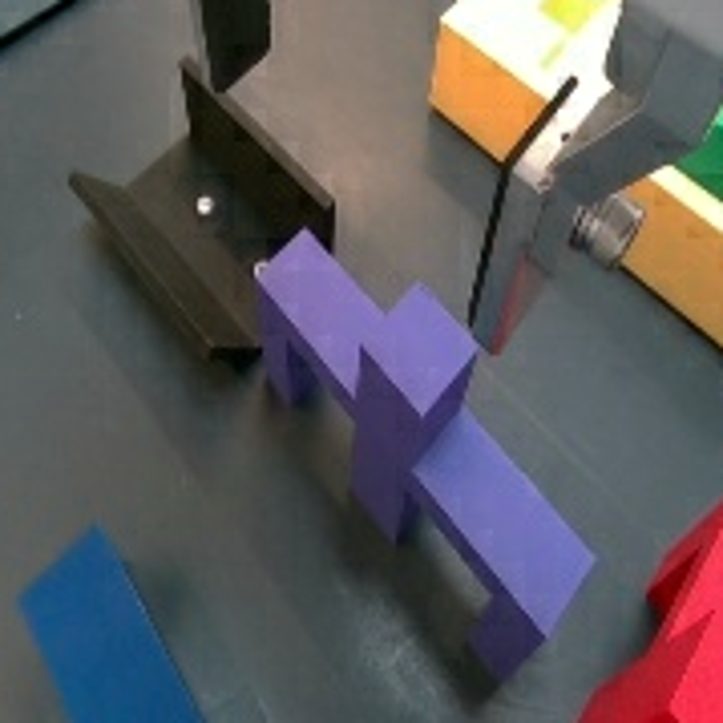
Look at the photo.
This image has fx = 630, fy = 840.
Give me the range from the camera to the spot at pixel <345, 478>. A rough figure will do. 31 centimetres
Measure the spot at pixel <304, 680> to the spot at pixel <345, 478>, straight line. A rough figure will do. 7 centimetres
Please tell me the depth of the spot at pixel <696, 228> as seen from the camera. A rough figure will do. 33 centimetres
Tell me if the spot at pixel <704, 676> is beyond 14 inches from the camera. nope
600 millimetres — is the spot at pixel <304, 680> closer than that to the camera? yep
